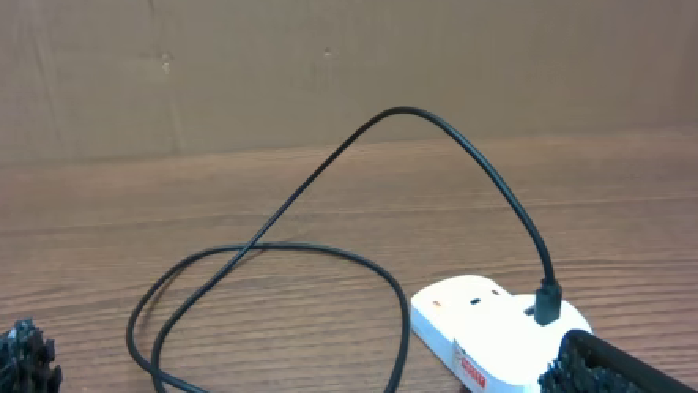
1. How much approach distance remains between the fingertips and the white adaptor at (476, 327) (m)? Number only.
0.139
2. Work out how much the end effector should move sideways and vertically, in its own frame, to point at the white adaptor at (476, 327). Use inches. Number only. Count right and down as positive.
(3.4, 4.6)
